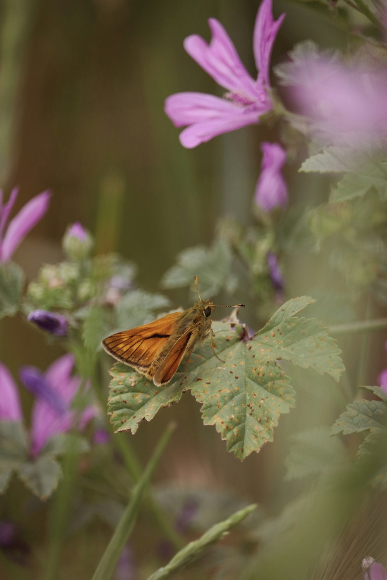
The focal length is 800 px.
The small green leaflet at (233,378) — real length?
4.4 cm
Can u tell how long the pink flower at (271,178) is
1.7 cm
